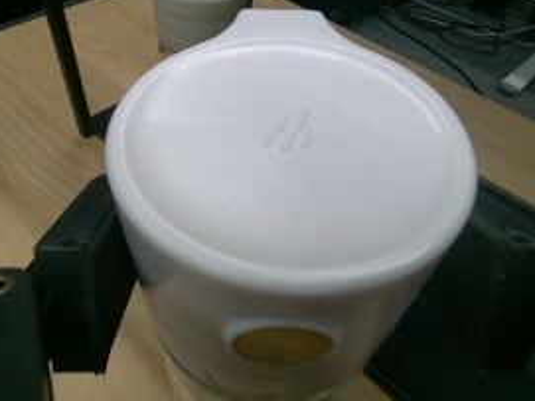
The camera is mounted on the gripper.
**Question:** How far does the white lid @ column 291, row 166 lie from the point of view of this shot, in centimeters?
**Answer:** Roughly 6.8 cm.

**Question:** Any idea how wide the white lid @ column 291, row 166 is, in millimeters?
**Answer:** Roughly 58 mm.

